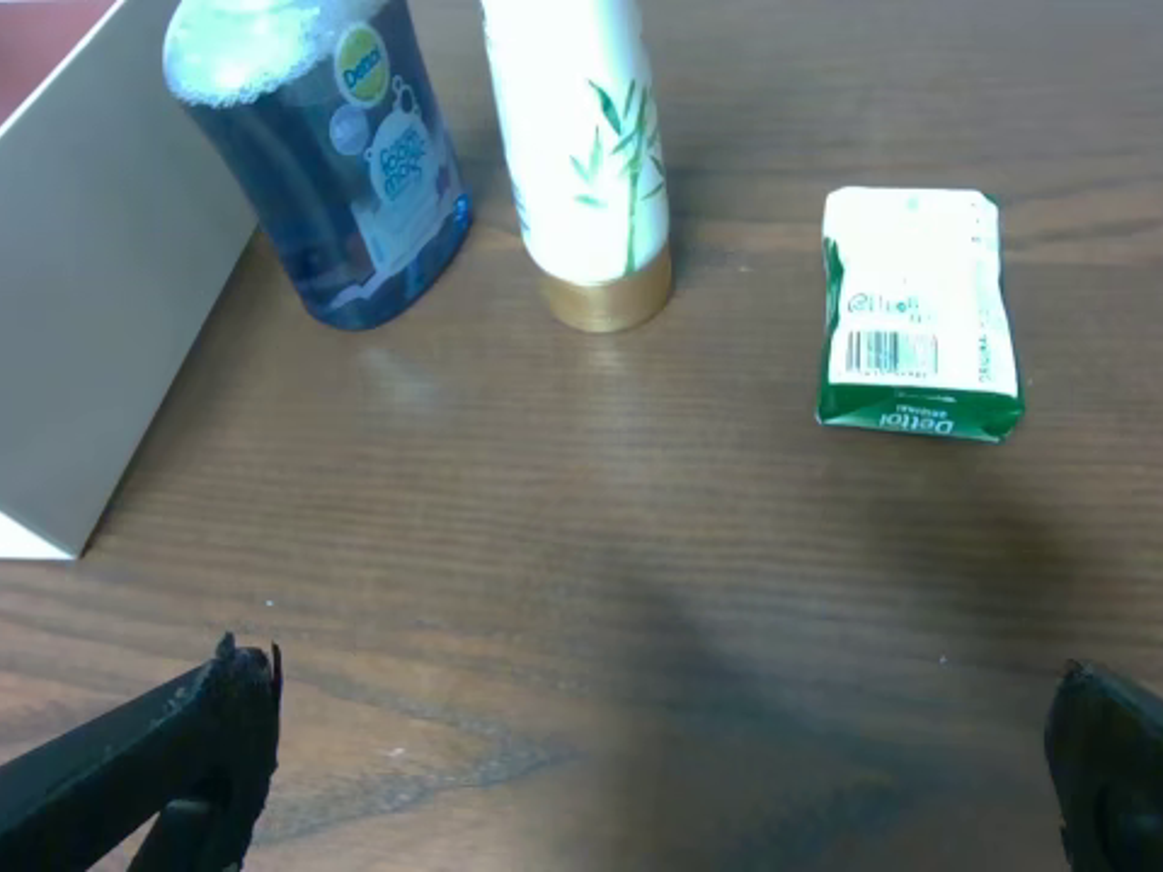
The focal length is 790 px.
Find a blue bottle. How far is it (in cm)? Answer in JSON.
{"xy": [296, 81], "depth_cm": 21.5}
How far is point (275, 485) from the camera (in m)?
0.25
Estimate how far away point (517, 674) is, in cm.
20.6
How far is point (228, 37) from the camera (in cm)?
20.8
